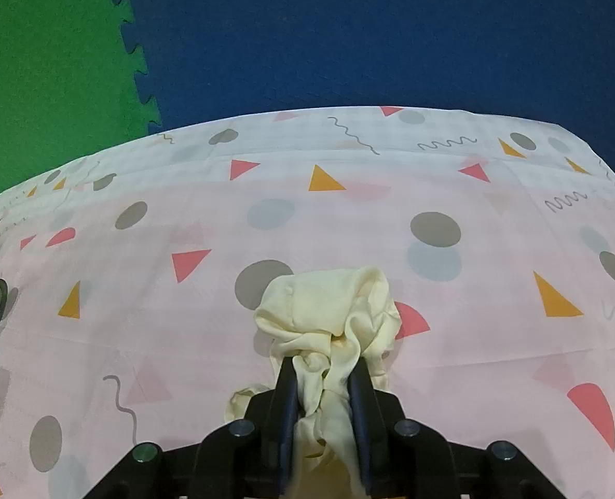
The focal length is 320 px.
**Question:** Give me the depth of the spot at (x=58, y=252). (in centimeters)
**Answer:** That's 21.3 centimeters.

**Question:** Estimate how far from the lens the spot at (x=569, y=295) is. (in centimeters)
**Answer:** It's 13.3 centimeters away.

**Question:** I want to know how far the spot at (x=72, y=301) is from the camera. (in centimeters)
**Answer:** Maybe 16.9 centimeters.

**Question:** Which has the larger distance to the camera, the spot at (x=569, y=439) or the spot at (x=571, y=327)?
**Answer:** The spot at (x=571, y=327), I'd say.

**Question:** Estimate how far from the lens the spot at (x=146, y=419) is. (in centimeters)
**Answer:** Depth: 11.3 centimeters.

